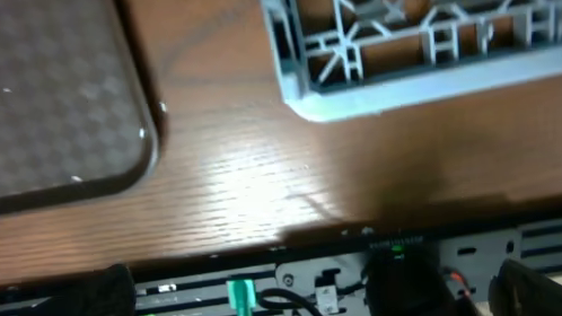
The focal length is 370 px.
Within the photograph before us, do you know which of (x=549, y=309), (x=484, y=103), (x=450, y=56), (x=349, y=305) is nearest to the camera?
(x=549, y=309)

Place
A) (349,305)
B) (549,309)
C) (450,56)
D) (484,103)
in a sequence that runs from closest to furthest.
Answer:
(549,309), (450,56), (484,103), (349,305)

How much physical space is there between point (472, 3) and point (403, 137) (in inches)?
4.09

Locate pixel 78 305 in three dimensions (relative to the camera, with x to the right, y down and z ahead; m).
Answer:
(-0.041, 0.030, 0.076)

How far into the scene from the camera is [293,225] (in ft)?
1.022

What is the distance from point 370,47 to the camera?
257 millimetres

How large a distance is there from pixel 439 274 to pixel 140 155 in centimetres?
24.1

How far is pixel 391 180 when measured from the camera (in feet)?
0.969

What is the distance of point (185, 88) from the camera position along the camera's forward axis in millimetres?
278

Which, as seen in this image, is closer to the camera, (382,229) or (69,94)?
(69,94)

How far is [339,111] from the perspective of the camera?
0.816 feet

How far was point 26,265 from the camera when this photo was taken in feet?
1.089

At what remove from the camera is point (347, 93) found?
0.245 meters

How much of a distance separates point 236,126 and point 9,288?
0.840ft

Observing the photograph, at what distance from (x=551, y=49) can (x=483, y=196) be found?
0.124m

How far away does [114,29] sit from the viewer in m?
0.265

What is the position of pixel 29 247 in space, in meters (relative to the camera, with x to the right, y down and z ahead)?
(-0.214, 0.077, 0.326)

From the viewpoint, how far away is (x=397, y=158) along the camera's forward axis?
0.289 meters

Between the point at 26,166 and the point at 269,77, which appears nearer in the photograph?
the point at 269,77

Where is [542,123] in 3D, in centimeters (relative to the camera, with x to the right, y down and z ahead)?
(20.7, -2.7, 27.4)

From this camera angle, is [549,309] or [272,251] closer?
[549,309]

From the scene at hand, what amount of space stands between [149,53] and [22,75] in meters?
0.094

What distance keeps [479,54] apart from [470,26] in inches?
0.83
